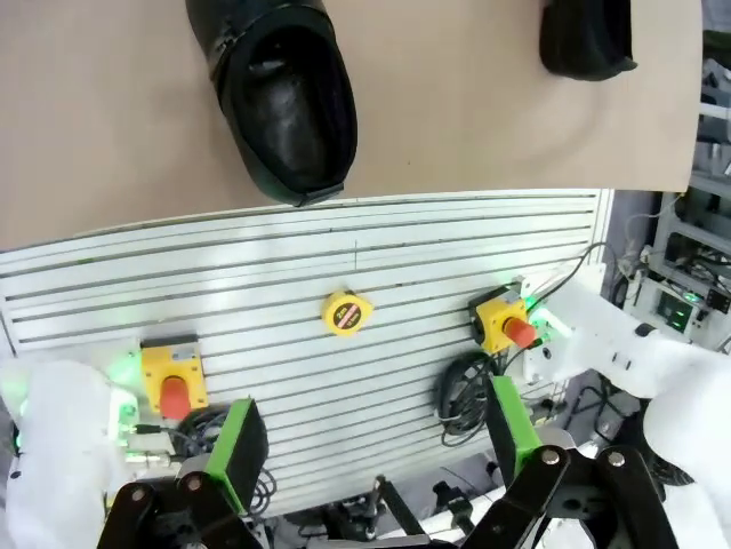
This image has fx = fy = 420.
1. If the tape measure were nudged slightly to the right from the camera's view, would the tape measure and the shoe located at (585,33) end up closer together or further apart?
Closer together.
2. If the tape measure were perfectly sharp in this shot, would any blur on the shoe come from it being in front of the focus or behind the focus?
In front of the focus.
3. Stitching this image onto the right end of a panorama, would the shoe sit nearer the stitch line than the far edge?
No.
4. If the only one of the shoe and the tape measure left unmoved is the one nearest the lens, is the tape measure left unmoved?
No.
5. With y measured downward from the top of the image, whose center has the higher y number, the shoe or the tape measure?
The tape measure.
